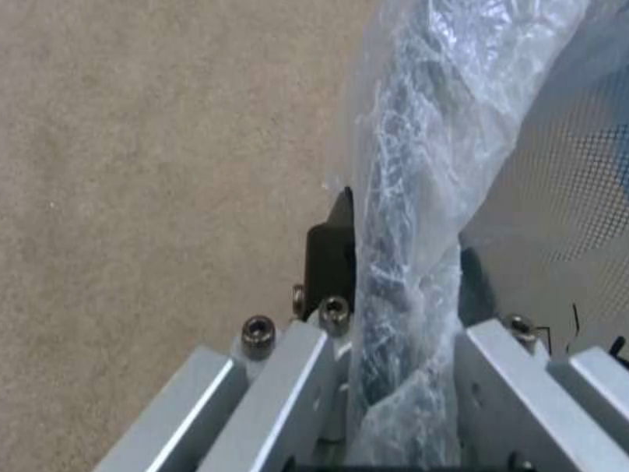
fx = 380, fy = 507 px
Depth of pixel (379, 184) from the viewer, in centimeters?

9.6 cm.

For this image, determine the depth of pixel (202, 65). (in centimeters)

53.0 cm.

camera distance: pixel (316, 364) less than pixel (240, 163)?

Yes.

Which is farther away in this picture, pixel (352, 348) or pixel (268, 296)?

Pixel (268, 296).

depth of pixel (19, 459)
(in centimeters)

38.5 cm.

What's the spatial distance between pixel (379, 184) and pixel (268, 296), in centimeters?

35.8 cm.

